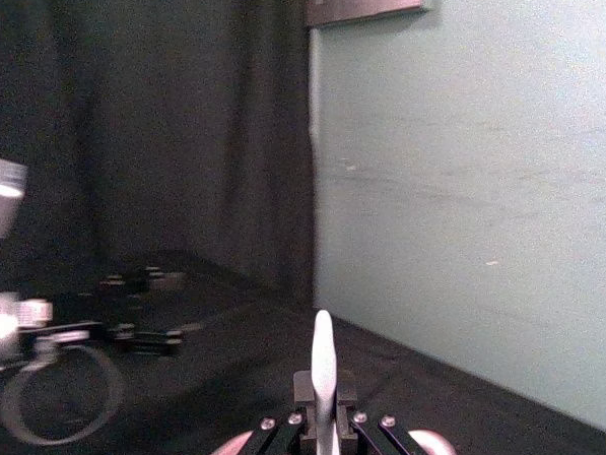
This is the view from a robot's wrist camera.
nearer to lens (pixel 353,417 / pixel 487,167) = pixel 353,417
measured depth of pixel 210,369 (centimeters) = 48.2
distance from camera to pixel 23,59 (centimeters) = 65.0
